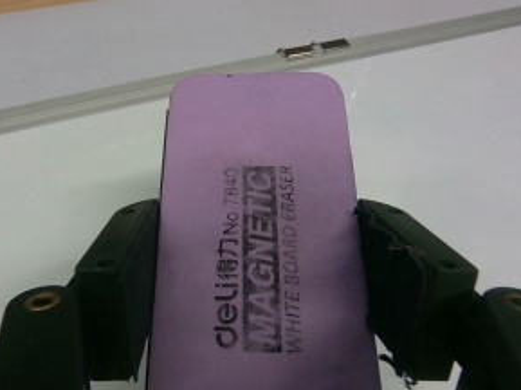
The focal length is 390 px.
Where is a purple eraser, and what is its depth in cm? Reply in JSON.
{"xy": [264, 358], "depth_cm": 7.7}
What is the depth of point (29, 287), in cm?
16.4
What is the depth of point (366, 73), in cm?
23.7
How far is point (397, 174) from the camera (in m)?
0.20
